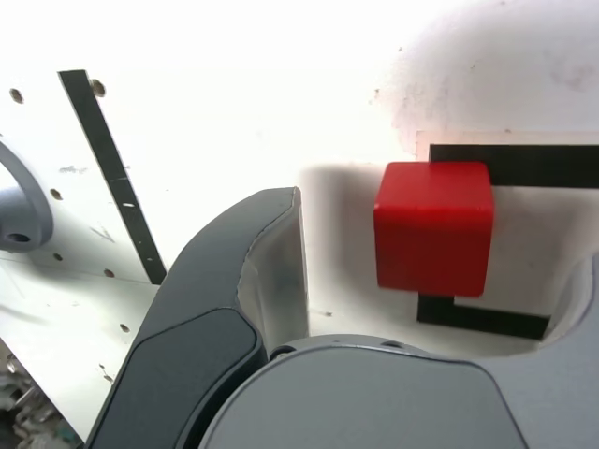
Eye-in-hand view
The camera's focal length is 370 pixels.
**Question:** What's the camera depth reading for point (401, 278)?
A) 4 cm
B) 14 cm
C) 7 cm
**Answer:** B)

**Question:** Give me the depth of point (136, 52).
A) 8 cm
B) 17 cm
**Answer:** B)

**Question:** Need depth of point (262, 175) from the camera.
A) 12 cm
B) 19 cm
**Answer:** B)

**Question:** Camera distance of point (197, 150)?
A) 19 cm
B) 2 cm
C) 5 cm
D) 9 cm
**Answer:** A)

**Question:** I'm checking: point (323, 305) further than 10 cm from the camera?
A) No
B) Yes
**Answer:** B)

